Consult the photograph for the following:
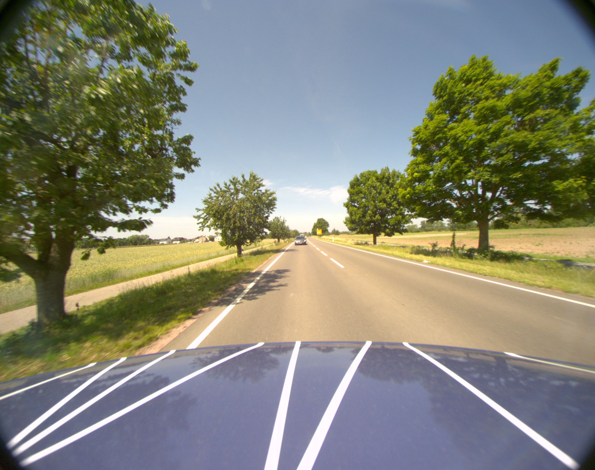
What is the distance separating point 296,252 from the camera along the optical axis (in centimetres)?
1994

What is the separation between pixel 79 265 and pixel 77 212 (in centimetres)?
389

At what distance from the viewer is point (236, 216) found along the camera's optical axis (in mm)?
17354

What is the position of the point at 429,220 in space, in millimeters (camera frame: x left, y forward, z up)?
(-8519, 13598, 1106)

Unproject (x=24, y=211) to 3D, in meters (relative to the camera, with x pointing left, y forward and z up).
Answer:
(5.08, 3.87, 0.48)

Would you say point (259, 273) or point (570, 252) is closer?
point (259, 273)

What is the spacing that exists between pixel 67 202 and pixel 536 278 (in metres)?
13.9

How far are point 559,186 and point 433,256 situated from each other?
5.97m

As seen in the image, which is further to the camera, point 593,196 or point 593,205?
point 593,205

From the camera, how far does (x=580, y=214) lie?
8.74m

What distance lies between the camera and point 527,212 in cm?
1049

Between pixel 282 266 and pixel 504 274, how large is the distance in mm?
9181

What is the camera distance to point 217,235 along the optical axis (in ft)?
58.4

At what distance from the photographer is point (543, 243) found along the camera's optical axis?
967 inches

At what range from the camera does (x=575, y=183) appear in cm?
837

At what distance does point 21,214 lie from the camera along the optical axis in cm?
386

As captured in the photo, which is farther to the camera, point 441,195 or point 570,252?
point 570,252

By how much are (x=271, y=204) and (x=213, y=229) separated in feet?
18.2

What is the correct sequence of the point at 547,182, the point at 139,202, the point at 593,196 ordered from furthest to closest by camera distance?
the point at 547,182 → the point at 593,196 → the point at 139,202

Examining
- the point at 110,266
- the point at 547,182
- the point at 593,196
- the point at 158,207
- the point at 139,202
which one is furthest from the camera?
the point at 110,266

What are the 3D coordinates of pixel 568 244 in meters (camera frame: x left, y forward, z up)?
(-28.10, 21.80, -0.80)

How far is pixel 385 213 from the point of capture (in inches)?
958

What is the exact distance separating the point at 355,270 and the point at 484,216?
7.77 meters
